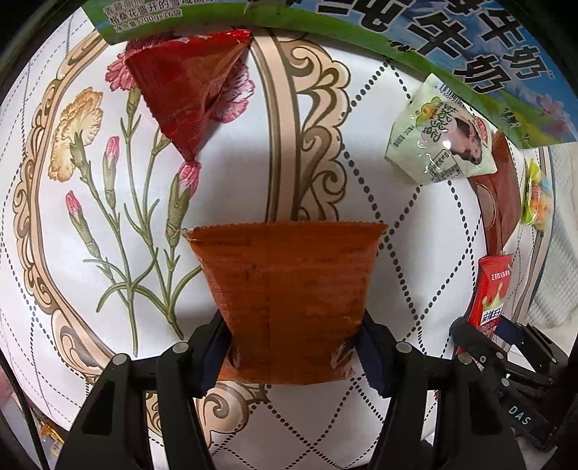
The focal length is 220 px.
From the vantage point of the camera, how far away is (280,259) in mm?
72

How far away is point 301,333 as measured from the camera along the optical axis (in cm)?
8.1

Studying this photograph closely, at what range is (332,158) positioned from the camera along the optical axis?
89 mm

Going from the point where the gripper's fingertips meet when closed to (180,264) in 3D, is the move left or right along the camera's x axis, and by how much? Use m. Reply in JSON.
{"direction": "left", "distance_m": 0.048}

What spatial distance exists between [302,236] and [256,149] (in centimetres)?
4.2

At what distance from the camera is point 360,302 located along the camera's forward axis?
7.9cm

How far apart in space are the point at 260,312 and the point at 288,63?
4.28 inches

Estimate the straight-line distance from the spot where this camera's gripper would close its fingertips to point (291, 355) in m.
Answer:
0.049

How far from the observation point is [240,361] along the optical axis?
8.3cm

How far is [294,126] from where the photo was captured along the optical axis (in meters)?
0.083

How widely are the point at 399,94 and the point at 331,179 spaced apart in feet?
0.206

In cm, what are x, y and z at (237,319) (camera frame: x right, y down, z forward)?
(-2.0, 2.8, 7.8)

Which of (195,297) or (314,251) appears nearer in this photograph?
(314,251)

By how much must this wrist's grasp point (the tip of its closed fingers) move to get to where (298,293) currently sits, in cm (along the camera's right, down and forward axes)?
(0.3, -1.8, -5.5)

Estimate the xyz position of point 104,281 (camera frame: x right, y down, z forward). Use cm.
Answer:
(-9.5, 1.9, 8.2)

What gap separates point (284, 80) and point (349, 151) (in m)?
0.044

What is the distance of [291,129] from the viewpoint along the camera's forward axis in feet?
0.275

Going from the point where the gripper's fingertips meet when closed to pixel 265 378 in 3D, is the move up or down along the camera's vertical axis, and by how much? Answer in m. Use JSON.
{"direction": "down", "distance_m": 0.025}

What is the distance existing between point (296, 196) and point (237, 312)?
0.168 ft

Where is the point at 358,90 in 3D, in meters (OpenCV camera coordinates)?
(0.032, -0.073, 0.084)

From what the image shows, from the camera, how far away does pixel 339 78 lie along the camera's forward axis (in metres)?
0.082

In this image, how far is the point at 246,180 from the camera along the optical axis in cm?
8.5

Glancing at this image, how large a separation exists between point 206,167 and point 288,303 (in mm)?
62
